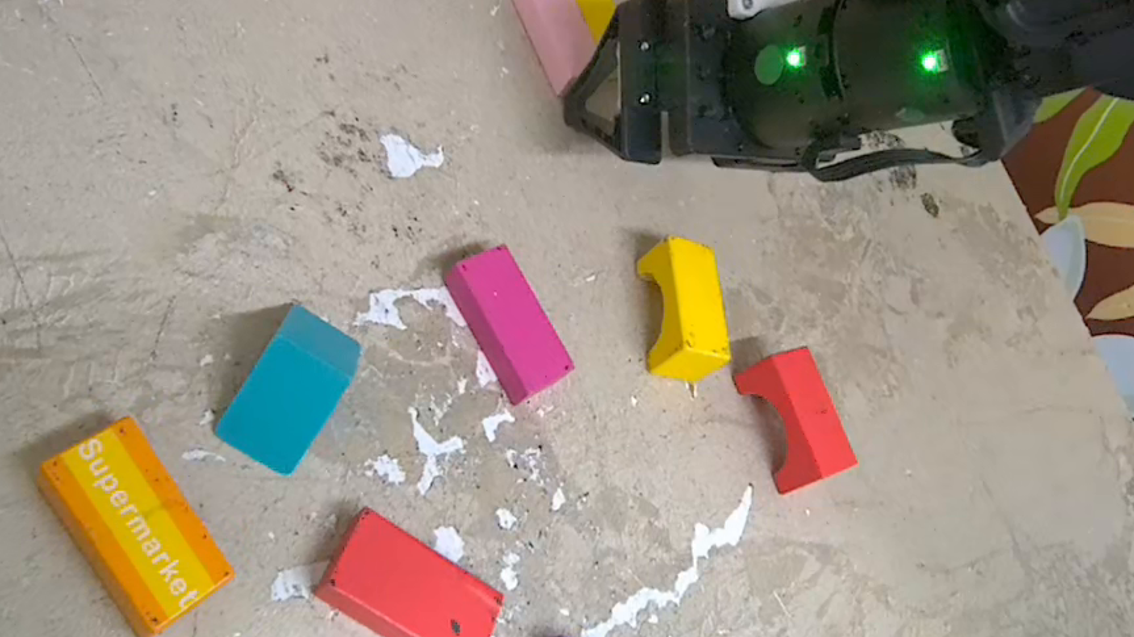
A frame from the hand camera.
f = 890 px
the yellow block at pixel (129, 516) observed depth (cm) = 26
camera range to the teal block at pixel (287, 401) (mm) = 303
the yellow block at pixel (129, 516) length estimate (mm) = 57
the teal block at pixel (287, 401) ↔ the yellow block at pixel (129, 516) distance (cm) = 6
